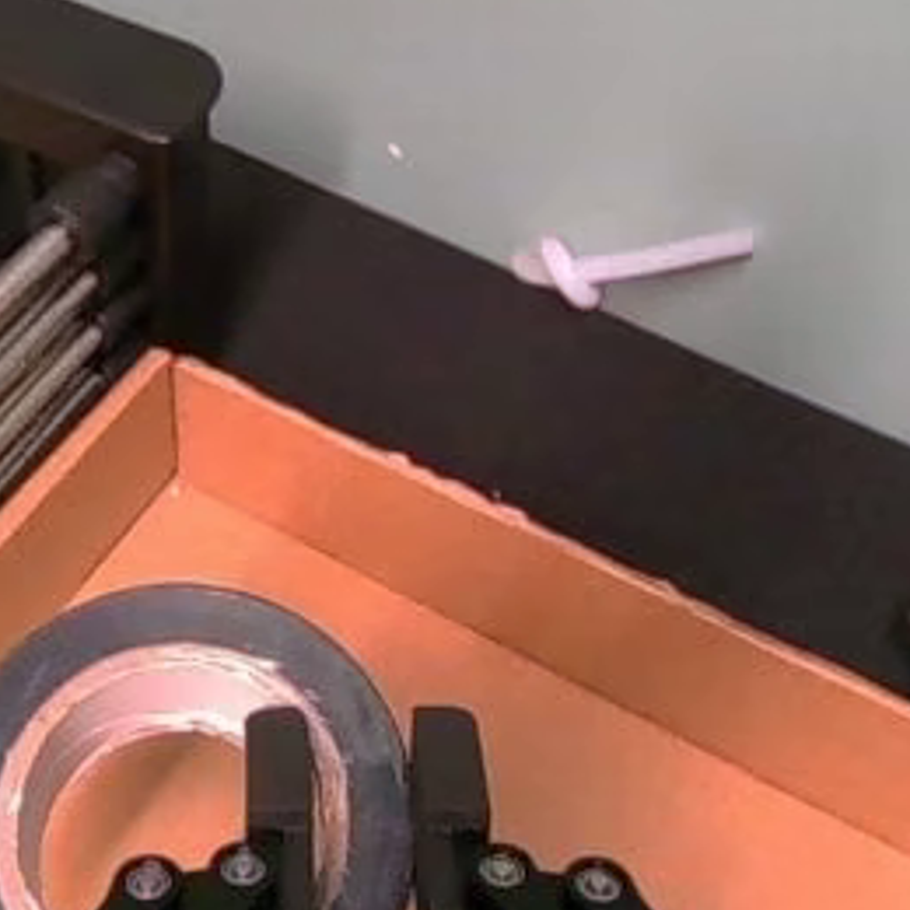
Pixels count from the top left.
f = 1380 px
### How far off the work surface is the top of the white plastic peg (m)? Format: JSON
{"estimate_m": 0.034}

